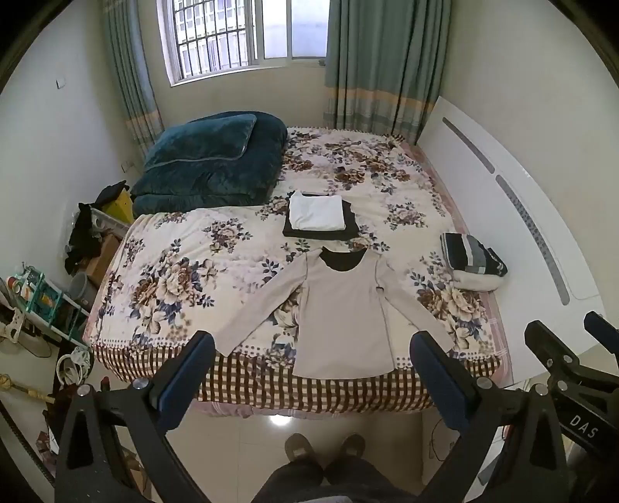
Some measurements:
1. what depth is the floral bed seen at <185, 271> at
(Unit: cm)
I'd say 84.8 cm.
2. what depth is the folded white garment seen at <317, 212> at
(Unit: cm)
I'd say 96.8 cm.
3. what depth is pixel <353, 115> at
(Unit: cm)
I'd say 156.8 cm.
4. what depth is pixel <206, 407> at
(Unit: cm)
I'd say 61.5 cm.
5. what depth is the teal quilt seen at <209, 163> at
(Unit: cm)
I'd say 105.4 cm.
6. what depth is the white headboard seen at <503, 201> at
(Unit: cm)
I'd say 79.5 cm.
